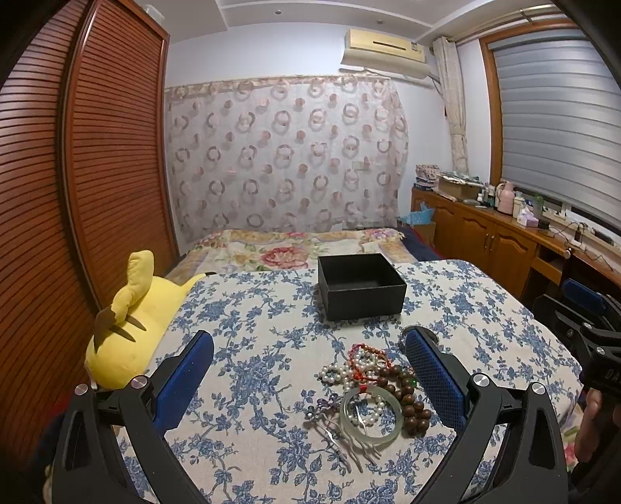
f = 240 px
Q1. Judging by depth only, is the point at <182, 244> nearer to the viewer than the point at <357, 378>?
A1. No

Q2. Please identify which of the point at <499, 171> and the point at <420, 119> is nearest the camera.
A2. The point at <499, 171> is nearer the lens.

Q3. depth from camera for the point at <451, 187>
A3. About 5.4 feet from the camera.

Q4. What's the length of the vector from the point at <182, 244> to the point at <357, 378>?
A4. Around 7.9 feet, point to point.

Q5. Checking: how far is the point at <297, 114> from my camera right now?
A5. Depth: 6.1 feet.

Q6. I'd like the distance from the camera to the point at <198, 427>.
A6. 0.6 feet from the camera.

